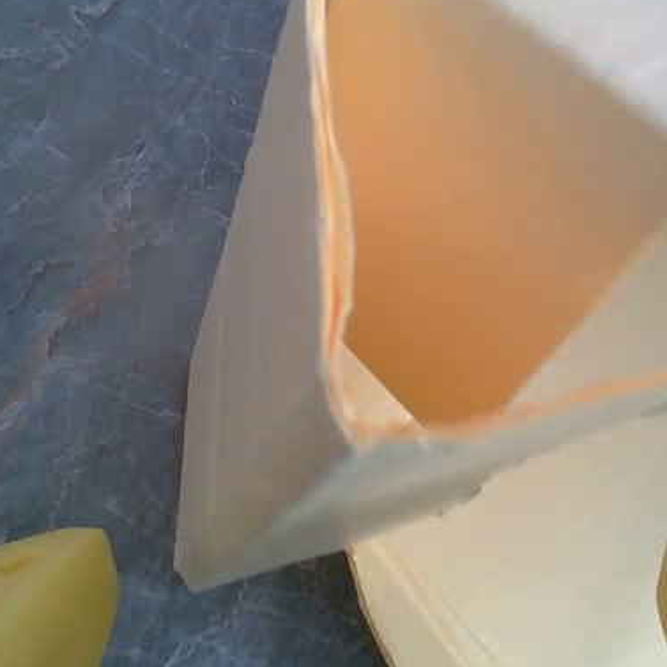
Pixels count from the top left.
What's the distance between the gripper's fingertips and the box @ [475, 234]?
[a] 0.048 m
[b] 0.030 m
[c] 0.018 m
[d] 0.079 m
[a]
